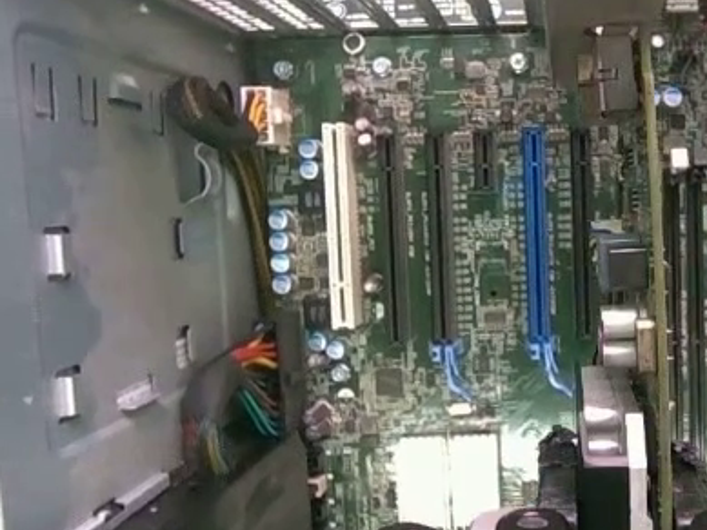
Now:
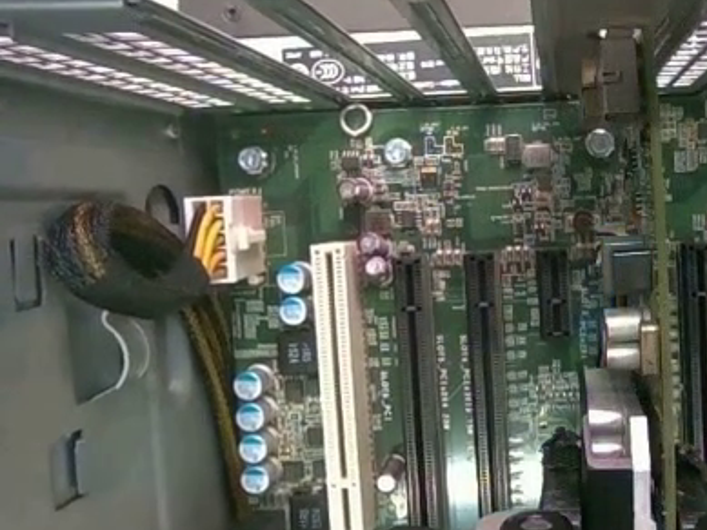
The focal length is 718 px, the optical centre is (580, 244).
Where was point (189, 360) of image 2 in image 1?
[239, 199]
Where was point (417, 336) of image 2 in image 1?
[392, 189]
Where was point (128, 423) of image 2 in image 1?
[205, 226]
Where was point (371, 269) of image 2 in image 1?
[362, 141]
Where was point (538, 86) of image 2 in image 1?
[476, 23]
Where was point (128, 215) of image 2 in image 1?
[210, 89]
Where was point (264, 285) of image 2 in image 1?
[289, 155]
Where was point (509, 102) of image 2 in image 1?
[457, 33]
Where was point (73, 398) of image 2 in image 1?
[178, 198]
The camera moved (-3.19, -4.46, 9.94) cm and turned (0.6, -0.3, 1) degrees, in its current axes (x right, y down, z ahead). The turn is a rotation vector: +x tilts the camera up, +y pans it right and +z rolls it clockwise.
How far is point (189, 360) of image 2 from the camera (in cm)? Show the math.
Same point in image 1: (239, 199)
Lens distortion: small
With the camera's turn undone = (239, 199) rotated by (-0.6, 0.3, -1) degrees = (243, 213)
Disparity in y = 213 − 360 = -147 px
Pixels from centre = 213 − 244 = -31 px
Depth = (focal length × move down − pixels from centre × move ahead) / disparity = (718 × (-4.46) − (-31) × 9.94) / (-147) = (-3202.28 − (-308.14)) / (-147) = -2894.14 / (-147) = 19.7 cm
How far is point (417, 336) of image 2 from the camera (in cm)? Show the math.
Same point in image 1: (392, 189)
Lens distortion: small
With the camera's turn undone = (392, 189) rotated by (-0.6, 0.3, -1) degrees = (395, 200)
Disparity in y = 200 − 336 = -136 px
Pixels from centre = 200 − 244 = -44 px
Depth = (focal length × move down − pixels from centre × move ahead) / disparity = (718 × (-4.46) − (-44) × 9.94) / (-136) = (-3202.28 − (-437.36)) / (-136) = -2764.92 / (-136) = 20.3 cm
